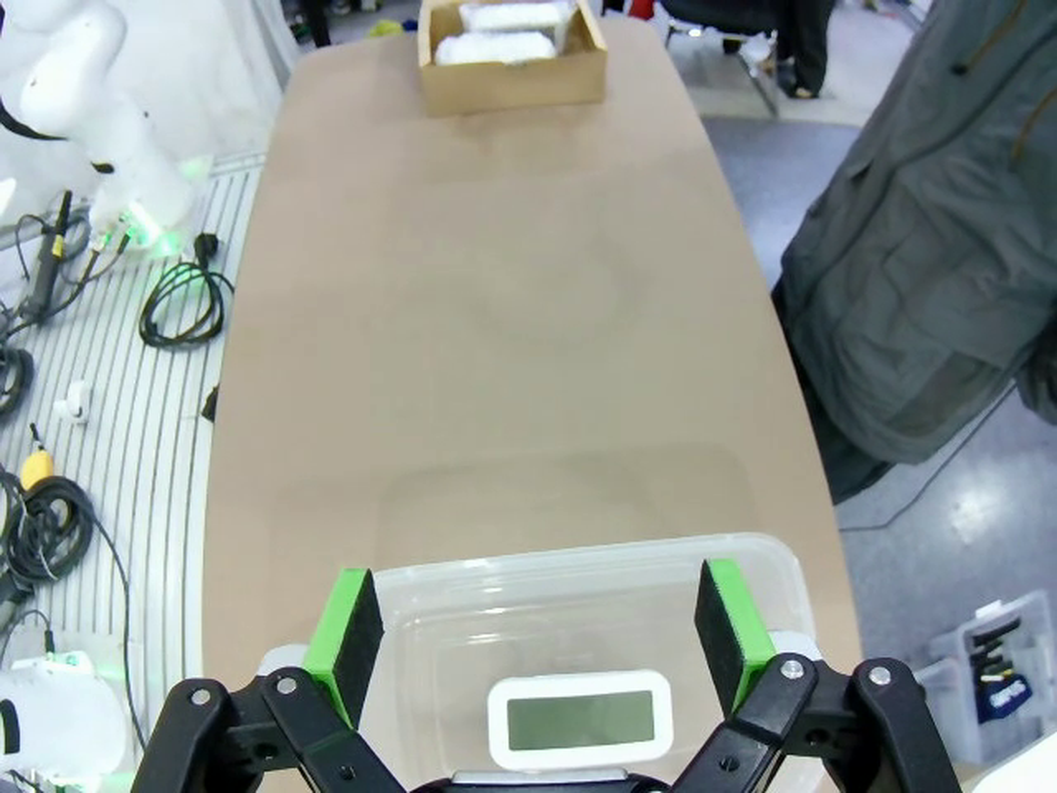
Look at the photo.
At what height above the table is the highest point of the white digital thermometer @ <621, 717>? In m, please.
approximately 0.053 metres
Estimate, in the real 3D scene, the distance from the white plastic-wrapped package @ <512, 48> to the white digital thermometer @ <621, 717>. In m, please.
approximately 0.771 metres
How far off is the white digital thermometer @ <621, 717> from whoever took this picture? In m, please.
approximately 0.402 metres
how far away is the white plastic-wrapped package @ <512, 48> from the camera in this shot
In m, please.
approximately 0.699 metres
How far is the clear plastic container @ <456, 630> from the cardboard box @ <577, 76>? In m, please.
approximately 0.676 metres
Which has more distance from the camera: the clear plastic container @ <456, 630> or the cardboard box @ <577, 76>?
the cardboard box
